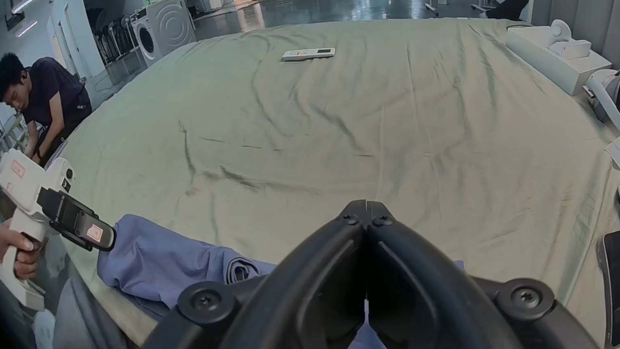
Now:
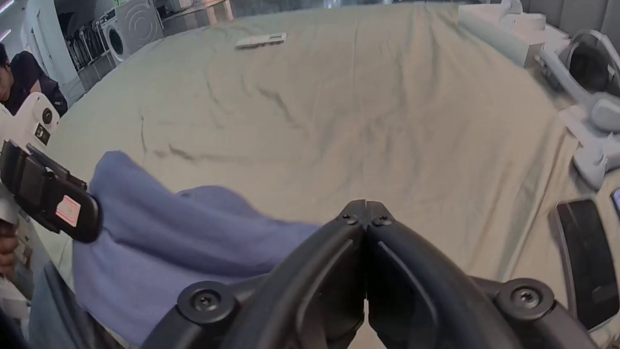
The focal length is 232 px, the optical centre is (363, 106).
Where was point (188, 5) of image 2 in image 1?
[218, 7]
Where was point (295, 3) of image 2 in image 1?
[325, 9]
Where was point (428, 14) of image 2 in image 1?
[475, 33]
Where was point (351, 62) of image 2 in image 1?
[410, 84]
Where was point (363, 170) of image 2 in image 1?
[439, 204]
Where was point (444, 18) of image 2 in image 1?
[491, 38]
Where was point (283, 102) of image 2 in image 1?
[347, 127]
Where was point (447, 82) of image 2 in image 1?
[506, 111]
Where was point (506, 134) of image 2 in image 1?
[562, 168]
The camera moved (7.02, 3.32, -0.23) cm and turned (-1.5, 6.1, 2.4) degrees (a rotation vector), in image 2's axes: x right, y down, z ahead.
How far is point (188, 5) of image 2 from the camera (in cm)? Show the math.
In image 1: (218, 7)
Lens distortion: too large to triangulate
Estimated depth ≈ 553.1 cm
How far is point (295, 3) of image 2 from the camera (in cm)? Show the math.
In image 1: (325, 9)
Lens distortion: too large to triangulate
Estimated depth ≈ 363.0 cm
